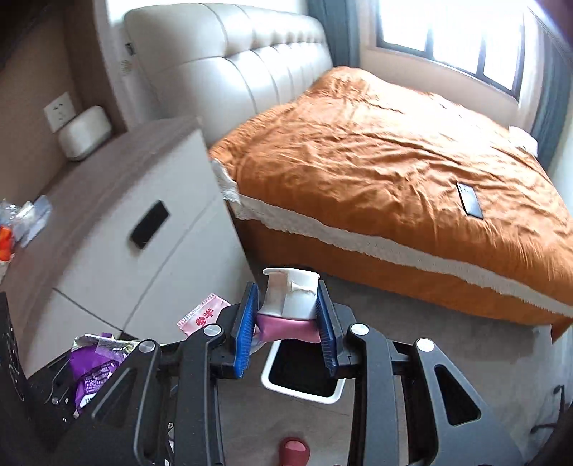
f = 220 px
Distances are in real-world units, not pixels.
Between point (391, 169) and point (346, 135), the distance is 0.24 m.
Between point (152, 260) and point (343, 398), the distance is 0.77 m.
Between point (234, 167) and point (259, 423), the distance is 0.90 m.
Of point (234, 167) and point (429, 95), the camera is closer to point (234, 167).
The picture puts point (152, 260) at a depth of 0.30 m.
